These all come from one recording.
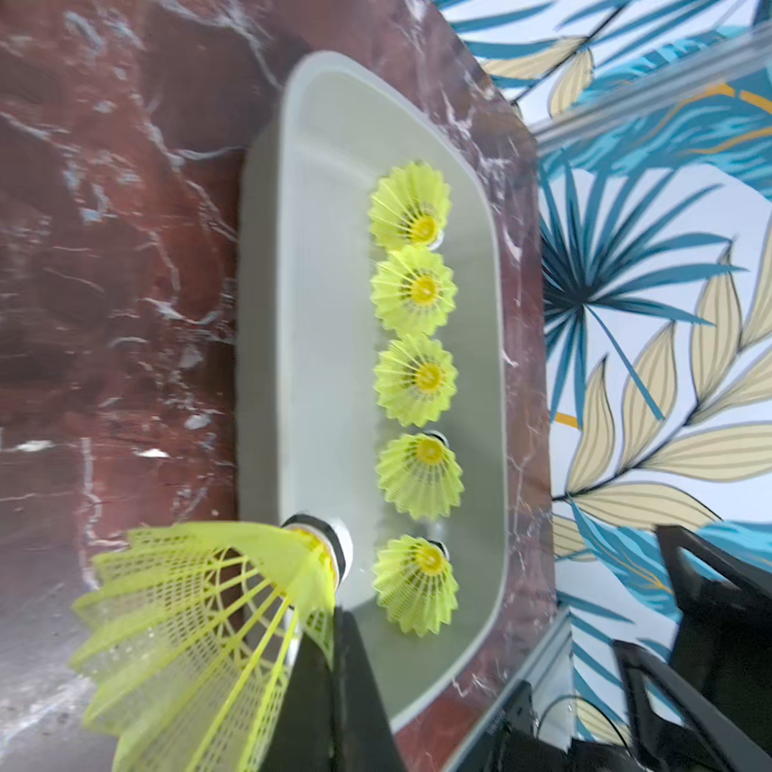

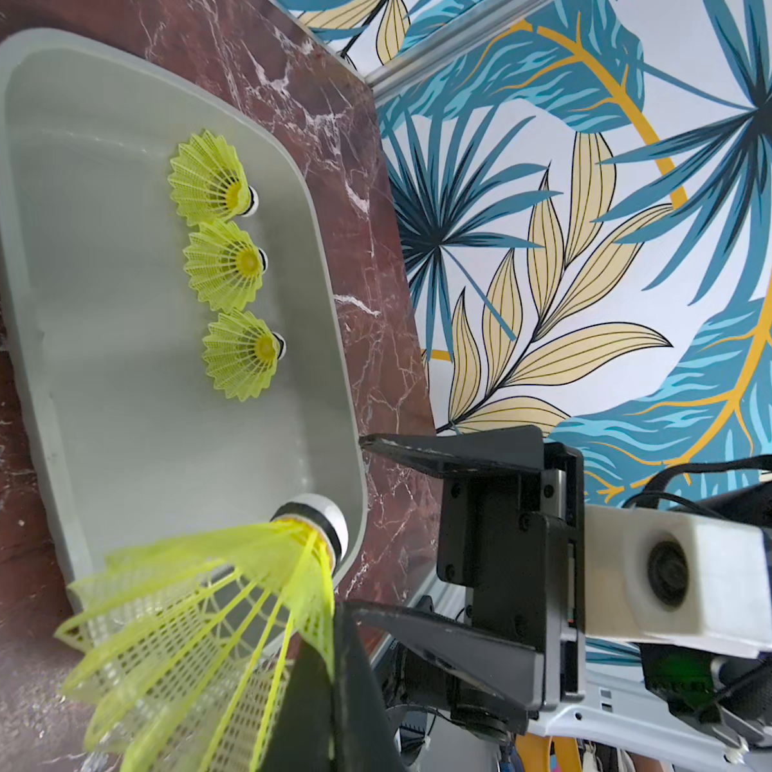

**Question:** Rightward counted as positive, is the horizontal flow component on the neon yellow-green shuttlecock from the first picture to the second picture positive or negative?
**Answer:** negative

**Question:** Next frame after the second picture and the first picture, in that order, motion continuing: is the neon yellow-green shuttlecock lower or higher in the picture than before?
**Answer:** lower

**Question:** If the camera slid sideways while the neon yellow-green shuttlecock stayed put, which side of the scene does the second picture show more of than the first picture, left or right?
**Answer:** right

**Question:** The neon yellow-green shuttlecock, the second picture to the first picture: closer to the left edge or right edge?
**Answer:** right edge

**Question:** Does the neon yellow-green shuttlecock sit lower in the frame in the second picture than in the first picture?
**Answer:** no

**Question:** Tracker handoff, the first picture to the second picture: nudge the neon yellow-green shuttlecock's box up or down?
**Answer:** up

